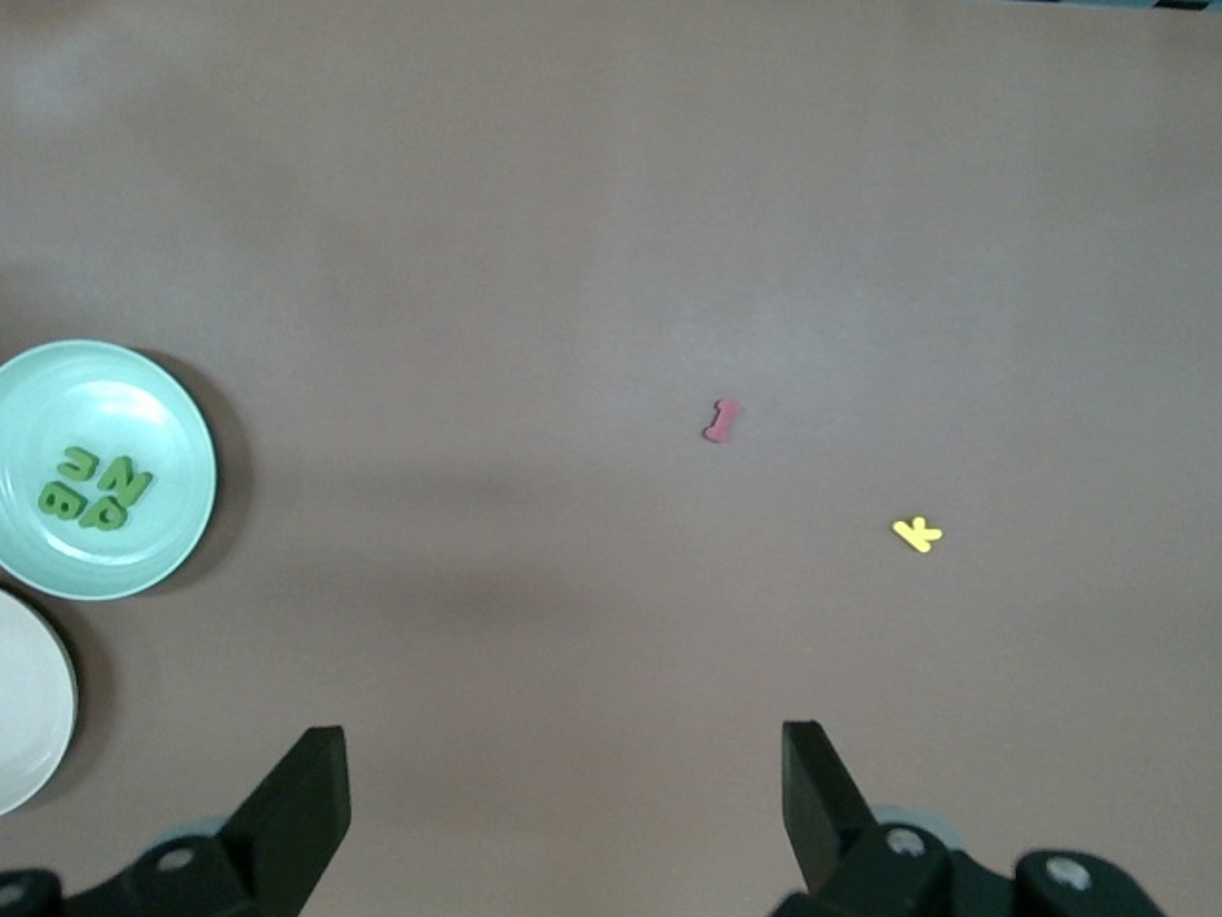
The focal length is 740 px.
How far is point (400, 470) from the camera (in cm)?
58.3
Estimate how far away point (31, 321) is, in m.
0.58
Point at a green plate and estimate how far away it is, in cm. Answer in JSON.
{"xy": [107, 459], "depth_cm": 57.7}
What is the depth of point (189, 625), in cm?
59.3
